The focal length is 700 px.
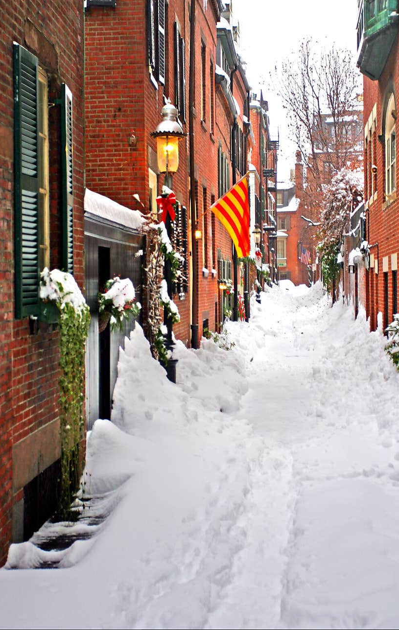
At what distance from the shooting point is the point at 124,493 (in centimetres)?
637

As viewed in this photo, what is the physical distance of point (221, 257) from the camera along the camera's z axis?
79.1 feet

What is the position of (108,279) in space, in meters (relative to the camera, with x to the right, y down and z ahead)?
(-1.16, -0.46, 9.02)

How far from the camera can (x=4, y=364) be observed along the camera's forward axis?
493cm

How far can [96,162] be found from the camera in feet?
35.5

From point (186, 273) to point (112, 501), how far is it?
9.64 metres

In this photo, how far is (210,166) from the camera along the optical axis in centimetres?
2082

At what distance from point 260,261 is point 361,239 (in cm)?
2919

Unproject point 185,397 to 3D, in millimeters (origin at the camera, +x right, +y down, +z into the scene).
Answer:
(-198, 1187, 10142)

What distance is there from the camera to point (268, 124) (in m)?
64.0

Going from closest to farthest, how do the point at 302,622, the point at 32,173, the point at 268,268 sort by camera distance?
the point at 302,622, the point at 32,173, the point at 268,268

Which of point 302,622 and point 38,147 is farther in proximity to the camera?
point 38,147

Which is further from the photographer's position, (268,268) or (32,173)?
(268,268)

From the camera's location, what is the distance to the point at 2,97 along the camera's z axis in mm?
4964

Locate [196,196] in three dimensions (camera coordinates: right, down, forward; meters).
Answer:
(-0.09, -3.02, 17.90)

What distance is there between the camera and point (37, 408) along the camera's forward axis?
591 cm

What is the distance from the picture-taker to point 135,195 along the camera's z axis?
1075 centimetres

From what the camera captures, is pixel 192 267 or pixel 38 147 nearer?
pixel 38 147

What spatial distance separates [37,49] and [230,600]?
14.7ft

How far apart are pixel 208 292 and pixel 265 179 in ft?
133

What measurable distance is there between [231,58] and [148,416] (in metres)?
21.6

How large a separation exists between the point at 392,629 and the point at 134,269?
23.6 ft

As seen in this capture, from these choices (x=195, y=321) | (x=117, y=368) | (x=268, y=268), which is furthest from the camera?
(x=268, y=268)
